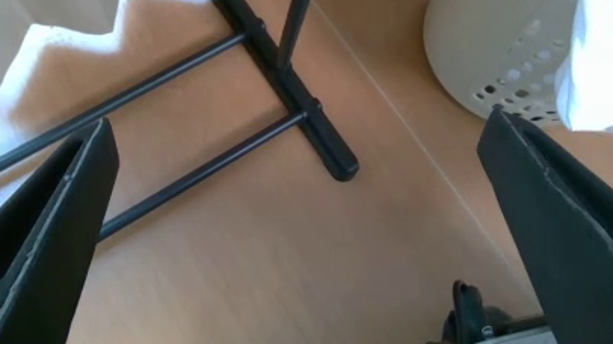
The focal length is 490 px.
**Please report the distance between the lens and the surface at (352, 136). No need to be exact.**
855 millimeters

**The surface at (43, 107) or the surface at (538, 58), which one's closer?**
the surface at (538, 58)

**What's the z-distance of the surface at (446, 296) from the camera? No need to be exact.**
810 millimeters

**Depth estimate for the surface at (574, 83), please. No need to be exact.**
563 millimeters

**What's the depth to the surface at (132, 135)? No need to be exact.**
786 millimeters

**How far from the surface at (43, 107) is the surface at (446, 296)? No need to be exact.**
721 millimeters

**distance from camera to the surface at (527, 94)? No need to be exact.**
748 millimeters

